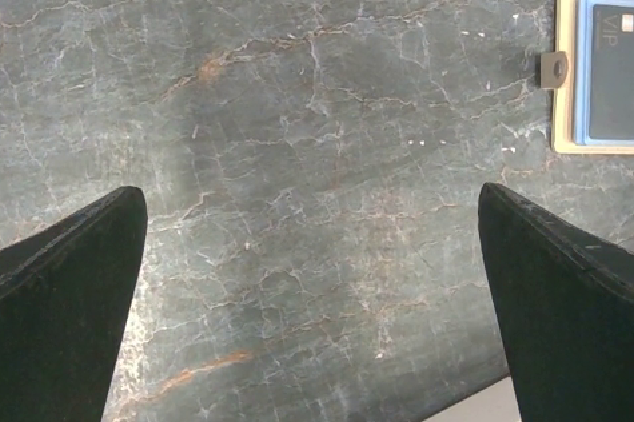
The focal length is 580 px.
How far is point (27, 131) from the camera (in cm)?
31.5
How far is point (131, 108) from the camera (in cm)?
32.5
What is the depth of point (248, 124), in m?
0.34
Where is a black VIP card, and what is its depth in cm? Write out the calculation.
Position in the image: (625, 84)
Edges: (623, 140), (627, 8)
Apparent size = sqrt((627 - 623)^2 + (140 - 8)^2) = 132 px
Physical size: about 8.5 cm
Depth = focal length * physical size / apparent size = 580 * 8.5 / 132 = 37.3 cm
